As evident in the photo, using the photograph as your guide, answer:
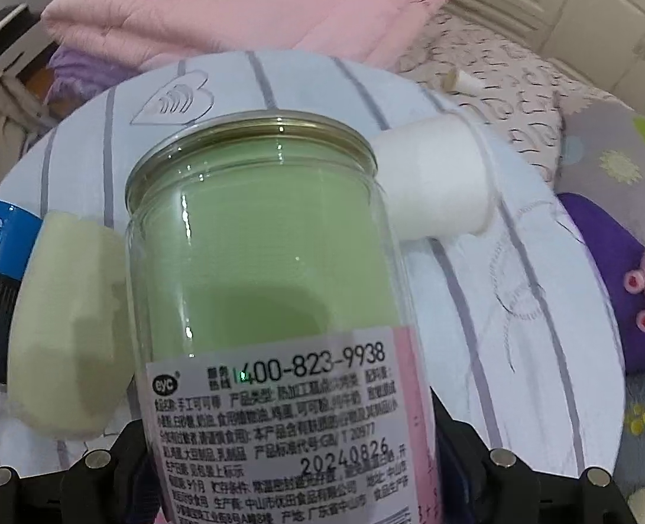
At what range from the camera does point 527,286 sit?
0.218m

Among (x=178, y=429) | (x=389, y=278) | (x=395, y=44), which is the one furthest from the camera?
(x=395, y=44)

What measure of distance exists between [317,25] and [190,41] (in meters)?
0.255

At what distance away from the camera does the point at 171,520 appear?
67 millimetres

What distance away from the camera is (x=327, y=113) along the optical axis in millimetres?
259

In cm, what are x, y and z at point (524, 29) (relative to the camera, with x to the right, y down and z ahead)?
(93.5, -108.4, 123.4)

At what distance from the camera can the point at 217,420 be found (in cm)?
6.4

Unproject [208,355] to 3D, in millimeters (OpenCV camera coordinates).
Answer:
(-22, 18, 68)

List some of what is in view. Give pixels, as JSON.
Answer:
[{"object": "clear jar-like cup", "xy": [272, 315]}]

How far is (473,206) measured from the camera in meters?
0.196

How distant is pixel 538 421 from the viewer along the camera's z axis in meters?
0.186

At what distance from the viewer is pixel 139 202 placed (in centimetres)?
8.9

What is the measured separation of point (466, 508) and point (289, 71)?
307 mm

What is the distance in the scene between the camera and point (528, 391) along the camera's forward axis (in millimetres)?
193

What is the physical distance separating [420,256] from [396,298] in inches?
5.58

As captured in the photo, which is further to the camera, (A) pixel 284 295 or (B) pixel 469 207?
(B) pixel 469 207

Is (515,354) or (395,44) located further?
(395,44)

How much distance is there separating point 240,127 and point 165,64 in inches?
30.63
